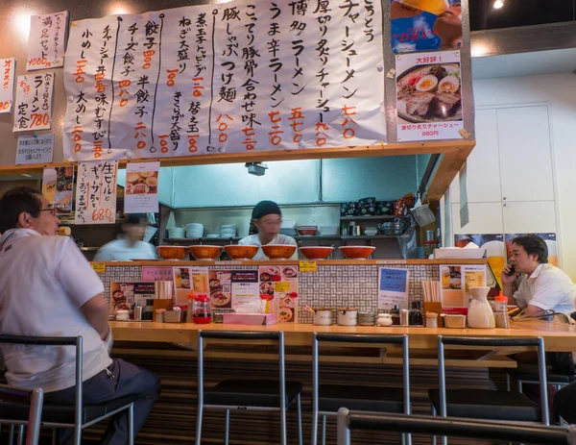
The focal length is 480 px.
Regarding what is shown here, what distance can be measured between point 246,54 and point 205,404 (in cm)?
219

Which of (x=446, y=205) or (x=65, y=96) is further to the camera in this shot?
(x=446, y=205)

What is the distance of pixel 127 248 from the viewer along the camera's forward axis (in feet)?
14.6

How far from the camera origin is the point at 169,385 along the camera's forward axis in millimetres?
2959

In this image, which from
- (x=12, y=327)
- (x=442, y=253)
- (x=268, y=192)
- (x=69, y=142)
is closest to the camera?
(x=12, y=327)

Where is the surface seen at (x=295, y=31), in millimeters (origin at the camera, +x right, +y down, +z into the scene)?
(47, -1243, 3094)

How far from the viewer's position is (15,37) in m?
3.71

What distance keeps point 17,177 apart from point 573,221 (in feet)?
20.7

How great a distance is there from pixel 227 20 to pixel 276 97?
26.8 inches

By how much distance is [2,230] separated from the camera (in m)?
2.28

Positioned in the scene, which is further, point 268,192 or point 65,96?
point 268,192

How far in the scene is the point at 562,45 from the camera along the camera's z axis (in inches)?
208

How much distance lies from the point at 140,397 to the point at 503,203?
16.2ft

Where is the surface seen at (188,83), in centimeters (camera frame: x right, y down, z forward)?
(-67, -94, 321)

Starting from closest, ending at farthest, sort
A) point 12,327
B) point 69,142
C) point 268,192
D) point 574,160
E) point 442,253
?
point 12,327 → point 442,253 → point 69,142 → point 574,160 → point 268,192

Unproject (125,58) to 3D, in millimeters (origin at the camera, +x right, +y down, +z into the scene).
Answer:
(-1149, -1160, 3357)

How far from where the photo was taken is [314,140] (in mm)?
2941

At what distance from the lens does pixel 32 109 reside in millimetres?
3562

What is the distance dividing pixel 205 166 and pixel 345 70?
13.8ft

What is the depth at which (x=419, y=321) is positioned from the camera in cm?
259

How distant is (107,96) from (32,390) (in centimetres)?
263

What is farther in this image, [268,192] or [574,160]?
[268,192]

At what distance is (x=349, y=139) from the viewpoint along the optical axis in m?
2.89
